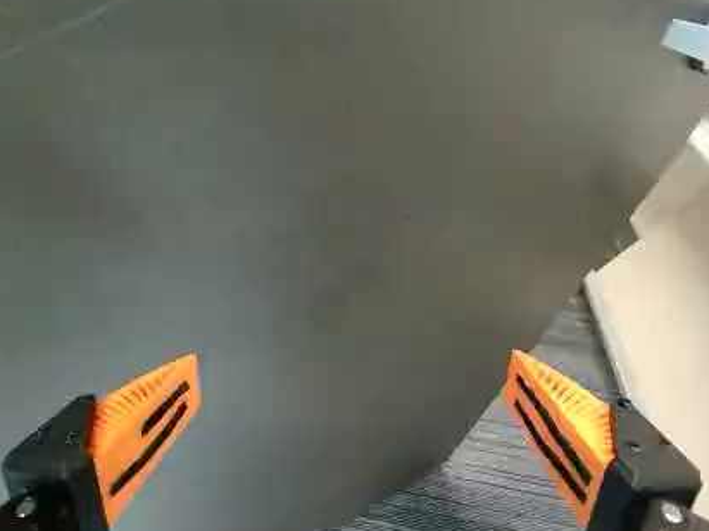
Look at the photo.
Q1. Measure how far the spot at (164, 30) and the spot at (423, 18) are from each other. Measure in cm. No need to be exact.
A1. 11cm.

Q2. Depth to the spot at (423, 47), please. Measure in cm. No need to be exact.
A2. 20cm.

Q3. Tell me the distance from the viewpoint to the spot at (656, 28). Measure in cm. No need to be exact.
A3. 27cm.

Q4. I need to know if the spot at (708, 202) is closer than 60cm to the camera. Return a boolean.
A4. False

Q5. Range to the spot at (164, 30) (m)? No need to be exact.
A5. 0.14m.

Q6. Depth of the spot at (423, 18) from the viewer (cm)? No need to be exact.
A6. 19cm.

